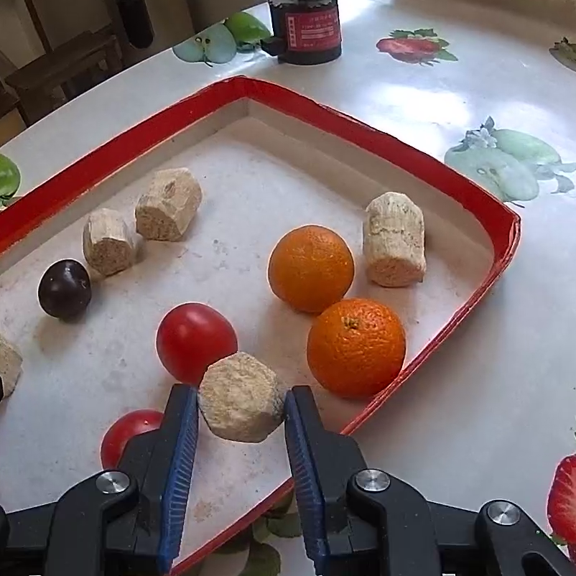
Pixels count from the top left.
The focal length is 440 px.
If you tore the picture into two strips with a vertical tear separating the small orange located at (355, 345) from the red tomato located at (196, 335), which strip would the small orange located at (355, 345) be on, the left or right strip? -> Right.
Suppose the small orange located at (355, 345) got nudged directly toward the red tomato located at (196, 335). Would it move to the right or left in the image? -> Left.
